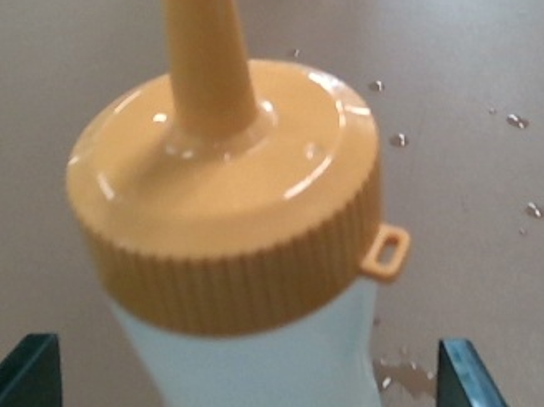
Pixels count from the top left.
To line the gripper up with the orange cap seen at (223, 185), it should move 0.0 centimeters left and 5.8 centimeters up.
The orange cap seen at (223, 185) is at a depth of 9.4 centimeters.
